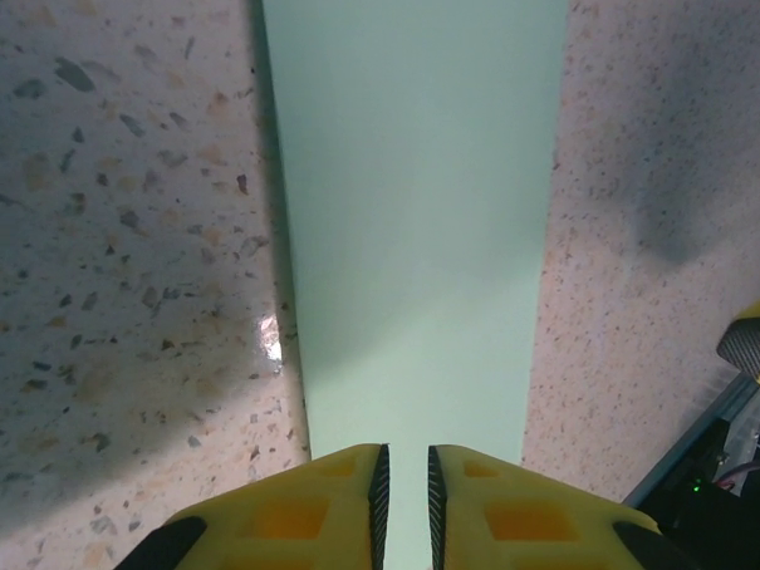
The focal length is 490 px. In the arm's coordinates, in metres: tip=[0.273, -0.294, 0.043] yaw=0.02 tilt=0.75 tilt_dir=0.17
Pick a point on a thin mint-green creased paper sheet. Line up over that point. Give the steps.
Thin mint-green creased paper sheet: at (417, 93)
Spot straight below the gripper: (313, 394)
Offset right in the picture ≈ 0.032 m
Offset up in the picture ≈ 0.067 m
Picture right, in the arm's axes = (cos(yaw), sin(yaw)) = (cos(0.02), sin(0.02)) = (1.000, 0.020)
Picture up, in the arm's axes = (-sin(yaw), cos(yaw)) = (-0.020, 1.000)
Move = offset right × picture right + offset up × picture up = 0.032 × (1.000, 0.020) + 0.067 × (-0.020, 1.000) = (0.031, 0.068) m
New position = tip + move = (0.273, -0.294) + (0.031, 0.068) = (0.304, -0.226) m
Distance to move = √(0.031² + 0.068²) = 0.075 m
Lined up already (within 0.02 m)? 0.075 ≥ 0.02, so no
